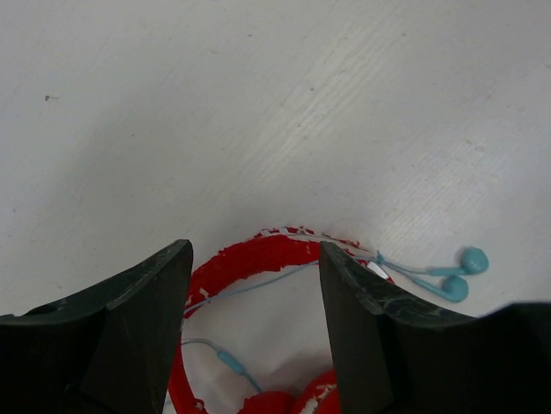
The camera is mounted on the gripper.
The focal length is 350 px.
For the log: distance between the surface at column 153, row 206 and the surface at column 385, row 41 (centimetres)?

19.4 cm

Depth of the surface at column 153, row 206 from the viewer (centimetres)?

25.0 cm

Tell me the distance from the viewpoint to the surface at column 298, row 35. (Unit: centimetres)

23.1 cm

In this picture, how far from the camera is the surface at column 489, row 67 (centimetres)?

22.6 cm

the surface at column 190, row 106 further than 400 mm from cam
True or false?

false

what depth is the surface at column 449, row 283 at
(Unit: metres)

0.241 m

